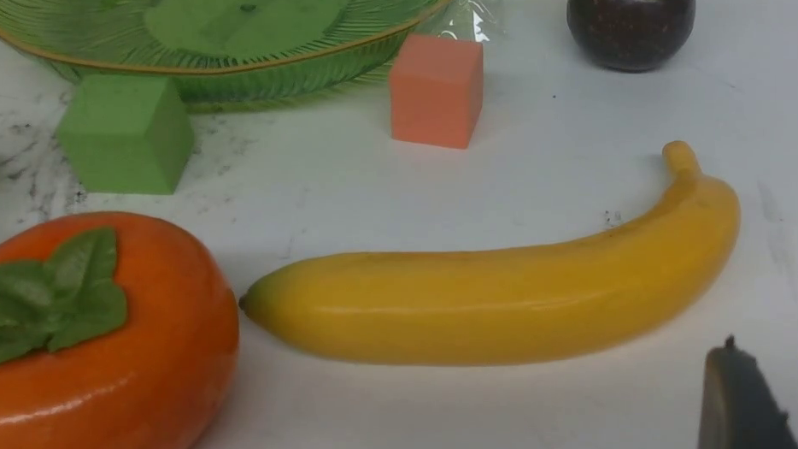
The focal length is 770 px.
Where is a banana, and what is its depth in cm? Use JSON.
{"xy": [496, 297], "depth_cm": 25.5}
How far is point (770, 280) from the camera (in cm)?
30.6
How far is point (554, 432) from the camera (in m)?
0.254
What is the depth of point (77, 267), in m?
0.214
